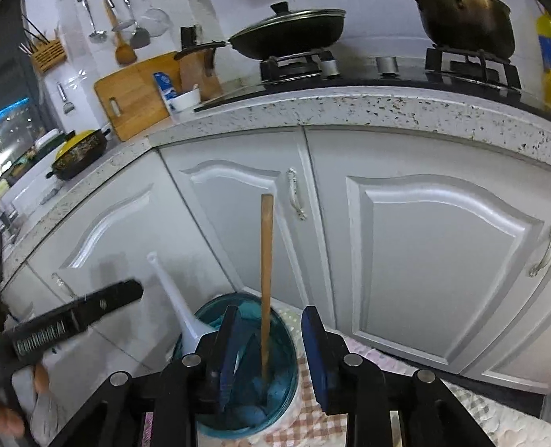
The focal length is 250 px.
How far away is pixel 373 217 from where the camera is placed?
14.94 inches

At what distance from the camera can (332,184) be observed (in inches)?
15.30

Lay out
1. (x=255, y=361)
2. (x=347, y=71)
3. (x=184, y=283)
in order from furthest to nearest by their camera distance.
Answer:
(x=184, y=283)
(x=347, y=71)
(x=255, y=361)

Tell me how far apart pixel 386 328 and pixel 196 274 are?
624mm

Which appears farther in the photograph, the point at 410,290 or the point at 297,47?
the point at 297,47

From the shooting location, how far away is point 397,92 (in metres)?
0.234

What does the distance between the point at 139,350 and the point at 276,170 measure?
69.7 centimetres

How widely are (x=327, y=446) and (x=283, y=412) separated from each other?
12.0 centimetres

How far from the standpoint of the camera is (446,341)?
43.9cm

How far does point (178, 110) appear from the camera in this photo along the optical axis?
76.8 cm

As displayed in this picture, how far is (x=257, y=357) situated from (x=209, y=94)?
0.890 meters

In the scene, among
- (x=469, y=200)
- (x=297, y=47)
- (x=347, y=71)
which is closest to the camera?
(x=469, y=200)

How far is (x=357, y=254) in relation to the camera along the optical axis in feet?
1.497

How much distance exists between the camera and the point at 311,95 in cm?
29.2

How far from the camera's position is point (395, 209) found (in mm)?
345

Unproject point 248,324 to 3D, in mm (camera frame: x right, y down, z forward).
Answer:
(-25, 94, 212)

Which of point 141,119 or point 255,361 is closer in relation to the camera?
point 255,361

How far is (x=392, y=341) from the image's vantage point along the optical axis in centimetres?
57.1

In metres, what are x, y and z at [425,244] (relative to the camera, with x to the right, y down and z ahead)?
(0.244, 0.028, 0.344)

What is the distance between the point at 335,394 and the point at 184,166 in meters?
0.618

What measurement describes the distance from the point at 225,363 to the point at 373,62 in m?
0.883

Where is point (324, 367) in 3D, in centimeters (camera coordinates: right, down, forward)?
(1.8, 5.1, 7.5)

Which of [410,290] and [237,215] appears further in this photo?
[237,215]
